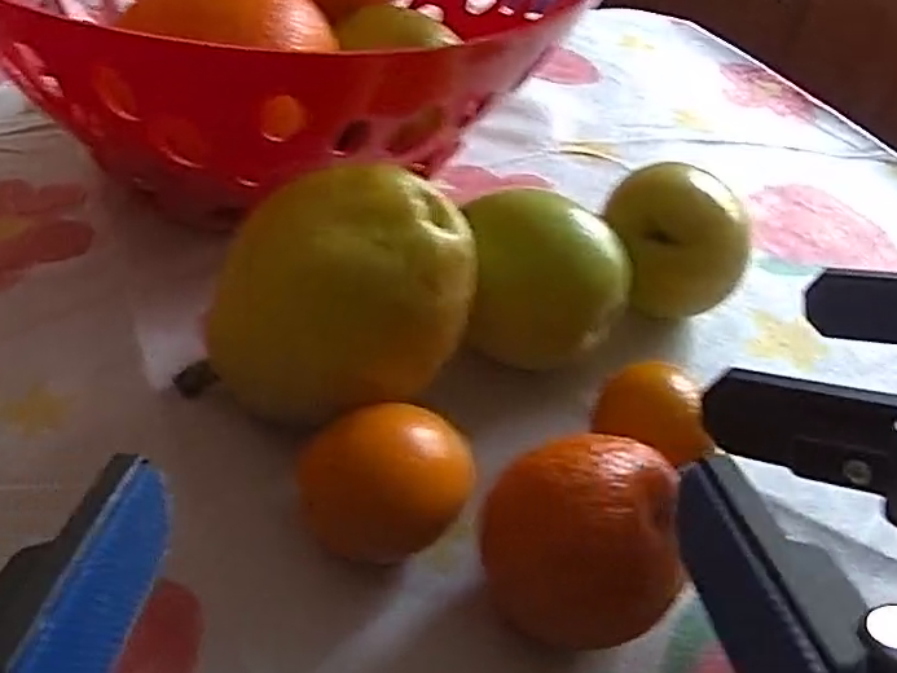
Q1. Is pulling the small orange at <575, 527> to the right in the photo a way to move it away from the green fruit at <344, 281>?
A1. Yes.

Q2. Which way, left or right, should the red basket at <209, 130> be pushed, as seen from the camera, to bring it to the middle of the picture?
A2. Right.

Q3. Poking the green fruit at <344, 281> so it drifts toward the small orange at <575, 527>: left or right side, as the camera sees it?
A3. Left.

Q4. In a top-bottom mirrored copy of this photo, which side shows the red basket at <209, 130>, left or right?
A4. Left.

